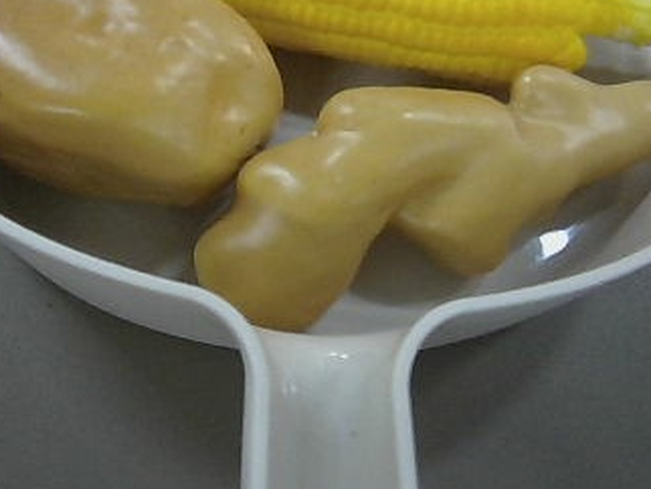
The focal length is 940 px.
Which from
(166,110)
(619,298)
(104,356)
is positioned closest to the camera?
(166,110)

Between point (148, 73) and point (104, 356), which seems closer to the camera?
point (148, 73)

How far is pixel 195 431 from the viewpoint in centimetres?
23.1

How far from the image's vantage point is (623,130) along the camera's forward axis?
0.23m

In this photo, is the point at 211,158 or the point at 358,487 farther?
the point at 211,158

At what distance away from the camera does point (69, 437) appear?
8.93 inches

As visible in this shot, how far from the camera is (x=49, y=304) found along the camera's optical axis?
9.38 inches

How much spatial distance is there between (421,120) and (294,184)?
0.03 meters

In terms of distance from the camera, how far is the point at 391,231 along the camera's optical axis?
231 mm

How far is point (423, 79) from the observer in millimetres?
254

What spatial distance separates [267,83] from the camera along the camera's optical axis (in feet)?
0.70

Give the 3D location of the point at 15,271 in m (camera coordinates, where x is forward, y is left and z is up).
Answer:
(0.240, 0.081, -0.007)

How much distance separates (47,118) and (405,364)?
0.307 feet

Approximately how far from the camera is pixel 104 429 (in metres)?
0.23

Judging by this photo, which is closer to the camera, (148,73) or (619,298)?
(148,73)

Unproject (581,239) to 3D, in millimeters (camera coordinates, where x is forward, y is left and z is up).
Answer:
(248, -66, 1)

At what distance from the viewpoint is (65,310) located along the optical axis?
0.24 m

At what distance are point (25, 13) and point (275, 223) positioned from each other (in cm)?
7.2

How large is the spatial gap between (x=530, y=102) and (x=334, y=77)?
5.4 centimetres

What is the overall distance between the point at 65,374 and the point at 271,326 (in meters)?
0.06

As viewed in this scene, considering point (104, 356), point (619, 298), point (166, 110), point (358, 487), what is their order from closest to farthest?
point (358, 487), point (166, 110), point (104, 356), point (619, 298)

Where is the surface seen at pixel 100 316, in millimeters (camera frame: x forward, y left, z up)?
(239, 58, -18)

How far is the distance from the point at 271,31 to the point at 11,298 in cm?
9.6
